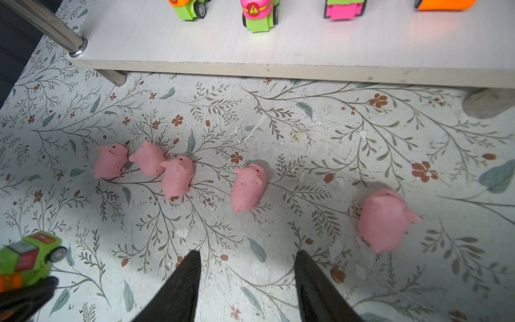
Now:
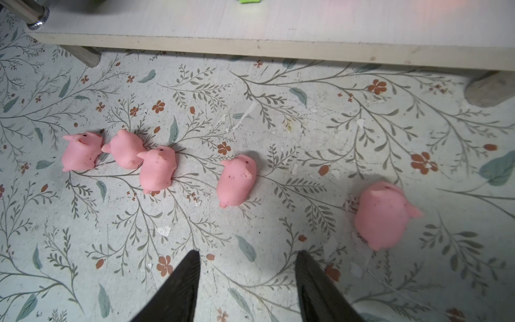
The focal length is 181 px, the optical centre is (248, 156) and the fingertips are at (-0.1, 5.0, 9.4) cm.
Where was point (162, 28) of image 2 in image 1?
[184, 54]
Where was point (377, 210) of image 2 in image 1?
[378, 215]
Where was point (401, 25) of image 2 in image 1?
[394, 50]
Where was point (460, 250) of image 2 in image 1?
[461, 254]
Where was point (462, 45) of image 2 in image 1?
[449, 67]
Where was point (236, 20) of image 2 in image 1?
[248, 47]
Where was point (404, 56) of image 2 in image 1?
[398, 76]
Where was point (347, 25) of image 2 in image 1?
[346, 50]
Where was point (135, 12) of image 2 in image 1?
[160, 41]
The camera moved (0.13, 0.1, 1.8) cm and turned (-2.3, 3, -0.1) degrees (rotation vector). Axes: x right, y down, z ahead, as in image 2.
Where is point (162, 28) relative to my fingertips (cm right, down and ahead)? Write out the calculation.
Same point in image 1: (184, 54)
Lens distortion: small
Without the rotation = (184, 54) rotated by (2.3, -3, 0.1) degrees = (172, 42)
Shift in y = 42 - 28 = 14 px
Pixels from centre = 42 - 156 = -114 px
Depth = (focal length × move down - pixels from centre × move ahead) / shift = (181 × 0.1 - (-114) × 1.8) / 14 = (18.1 - (-205.2)) / 14 = 223.3 / 14 = 16.0 cm
Right of the camera ≈ -7.5 cm
Down from the camera ≈ -10.7 cm
Offset = (right, down, depth) - fingertips = (-7.5, -10.7, 16.0) - (-0.1, 5.0, 9.4) = (-7.4, -15.7, 6.6) cm
Would the fingertips close on that exact spot? no
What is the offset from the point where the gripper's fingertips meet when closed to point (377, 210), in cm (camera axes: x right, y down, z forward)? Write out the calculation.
Same point in image 1: (378, 215)
Lens distortion: small
Without the rotation = (378, 215) rotated by (2.3, -3, 0.1) degrees = (363, 205)
Shift in x = 363 - 377 = -14 px
Pixels from centre = 363 - 248 = 115 px
Depth = (focal length × move right - pixels from centre × move ahead) / shift = (181 × 0.13 - 115 × 1.8) / (-14) = (23.53 - 207) / (-14) = -183.47 / (-14) = 13.1 cm
Right of the camera ≈ 9.4 cm
Down from the camera ≈ 3.7 cm
Offset = (right, down, depth) - fingertips = (9.4, 3.7, 13.1) - (-0.1, 5.0, 9.4) = (9.5, -1.3, 3.7) cm
Would the fingertips close on that exact spot? no
